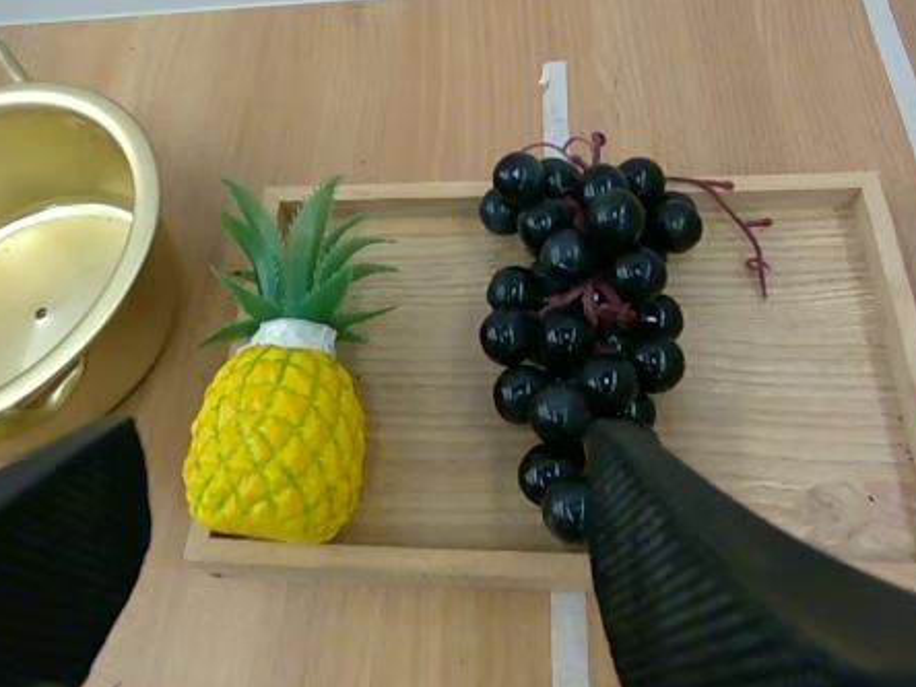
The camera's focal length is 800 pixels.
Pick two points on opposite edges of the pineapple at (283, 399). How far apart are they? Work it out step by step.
Actual span ≈ 12.3 cm
Opposite edges: (263, 536), (313, 195)
Span in the image = √((313 − 263)² + (536 − 195)²) = 345 px
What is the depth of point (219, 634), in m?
0.286
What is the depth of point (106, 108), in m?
0.330
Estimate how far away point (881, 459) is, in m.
0.280
